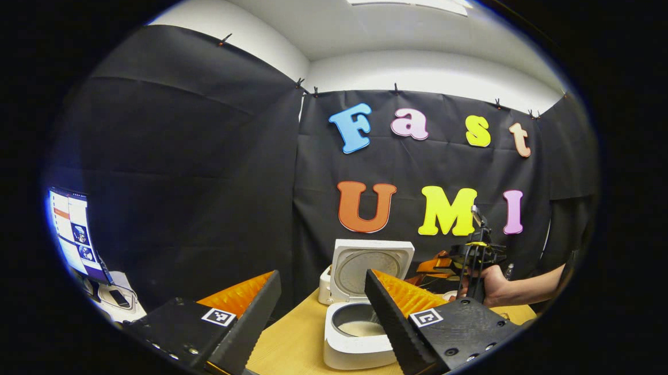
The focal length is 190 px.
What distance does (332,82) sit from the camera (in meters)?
1.45

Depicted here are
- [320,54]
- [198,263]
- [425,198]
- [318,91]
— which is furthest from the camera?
[320,54]

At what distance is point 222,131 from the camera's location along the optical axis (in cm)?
64.6

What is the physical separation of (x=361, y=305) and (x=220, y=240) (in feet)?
2.05

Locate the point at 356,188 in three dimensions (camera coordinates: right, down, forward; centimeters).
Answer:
(12.4, 0.3, 101.0)

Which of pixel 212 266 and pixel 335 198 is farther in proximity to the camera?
pixel 335 198

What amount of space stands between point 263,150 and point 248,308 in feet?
2.96

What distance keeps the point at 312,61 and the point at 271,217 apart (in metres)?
2.07

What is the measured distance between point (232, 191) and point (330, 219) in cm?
54.3

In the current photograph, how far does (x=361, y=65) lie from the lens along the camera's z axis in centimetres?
141.6

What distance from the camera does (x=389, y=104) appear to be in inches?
40.74

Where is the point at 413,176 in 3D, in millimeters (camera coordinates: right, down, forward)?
(435, -73, 931)

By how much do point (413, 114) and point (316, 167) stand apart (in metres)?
0.71

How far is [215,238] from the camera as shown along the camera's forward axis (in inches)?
24.70

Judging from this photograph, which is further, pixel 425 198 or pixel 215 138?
pixel 425 198

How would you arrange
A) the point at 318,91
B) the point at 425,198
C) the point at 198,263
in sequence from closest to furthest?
the point at 198,263
the point at 425,198
the point at 318,91

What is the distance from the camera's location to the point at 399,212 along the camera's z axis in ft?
3.00

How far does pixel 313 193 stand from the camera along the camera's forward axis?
41.36 inches

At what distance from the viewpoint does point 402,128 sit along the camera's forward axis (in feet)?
3.23

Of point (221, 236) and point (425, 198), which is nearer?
point (221, 236)

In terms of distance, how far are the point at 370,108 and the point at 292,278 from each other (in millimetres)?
1320

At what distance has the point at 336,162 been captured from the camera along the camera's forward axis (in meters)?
1.06

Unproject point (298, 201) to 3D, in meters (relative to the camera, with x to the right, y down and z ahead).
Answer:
(-0.209, 0.095, 1.059)
